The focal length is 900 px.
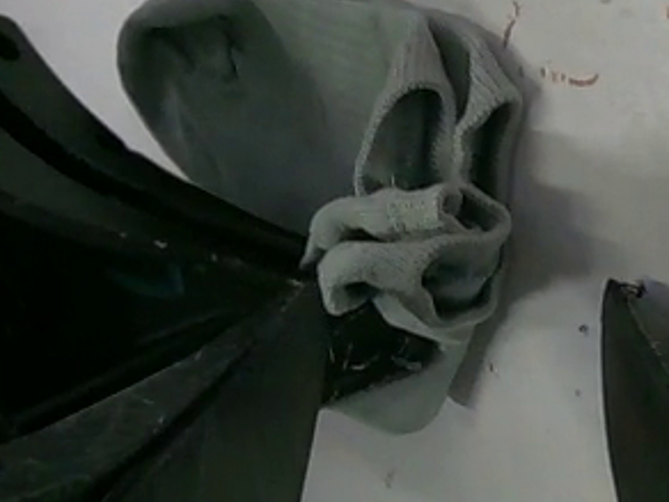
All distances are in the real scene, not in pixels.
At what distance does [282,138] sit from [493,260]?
0.070 m

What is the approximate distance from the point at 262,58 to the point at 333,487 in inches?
4.93

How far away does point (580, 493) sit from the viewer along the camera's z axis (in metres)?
0.166

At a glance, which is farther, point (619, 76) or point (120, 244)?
point (120, 244)

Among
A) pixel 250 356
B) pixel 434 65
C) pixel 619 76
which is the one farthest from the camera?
pixel 434 65

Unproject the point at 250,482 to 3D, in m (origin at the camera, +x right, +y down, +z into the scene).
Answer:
(-0.009, 0.027, 0.110)

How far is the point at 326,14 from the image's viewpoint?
0.590ft

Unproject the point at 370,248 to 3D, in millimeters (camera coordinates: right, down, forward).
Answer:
(7, -1, 161)

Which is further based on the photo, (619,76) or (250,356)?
(619,76)

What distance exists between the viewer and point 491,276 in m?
0.164

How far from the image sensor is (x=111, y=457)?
0.084m

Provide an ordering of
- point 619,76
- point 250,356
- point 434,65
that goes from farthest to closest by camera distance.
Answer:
point 434,65, point 619,76, point 250,356

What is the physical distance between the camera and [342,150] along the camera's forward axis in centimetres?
19.7

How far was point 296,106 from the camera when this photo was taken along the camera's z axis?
0.664 feet

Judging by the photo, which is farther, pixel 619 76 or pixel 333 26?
pixel 333 26

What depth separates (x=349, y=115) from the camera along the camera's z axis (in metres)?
0.189

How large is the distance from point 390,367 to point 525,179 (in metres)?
0.046

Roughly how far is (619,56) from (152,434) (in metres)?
0.088

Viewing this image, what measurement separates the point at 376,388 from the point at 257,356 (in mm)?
72

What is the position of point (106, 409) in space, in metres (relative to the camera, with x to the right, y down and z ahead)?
(-0.023, 0.016, 0.100)

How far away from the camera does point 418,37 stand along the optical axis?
0.158 metres

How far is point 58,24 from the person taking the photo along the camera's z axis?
1.294 feet

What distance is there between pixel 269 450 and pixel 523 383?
71 millimetres
